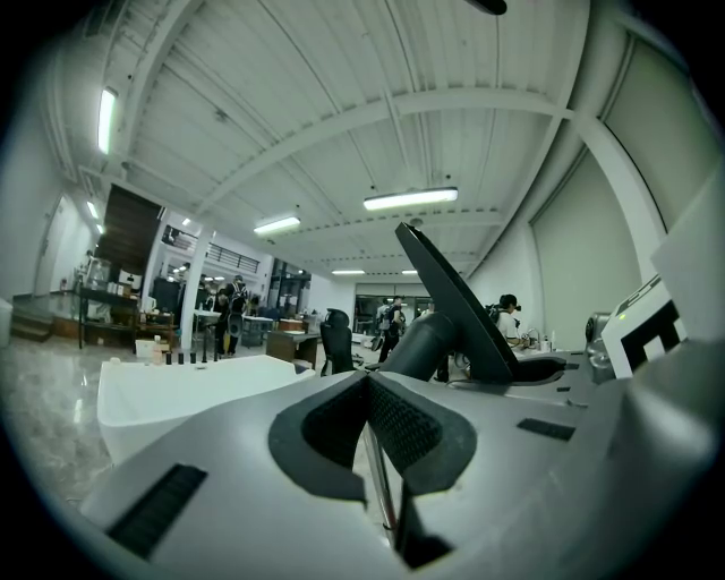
From the look of it, pixel (352, 279) is 5.11 meters from the camera.
Of pixel (525, 284) and pixel (245, 341), the more distant from the viewpoint is pixel (245, 341).
Between pixel (358, 219) and pixel (250, 393), the nearer to the camera turns out to be pixel (250, 393).
The range from the camera to pixel (494, 360) is 0.11 meters.
Pixel (502, 205) sits 2.12 meters from the camera.
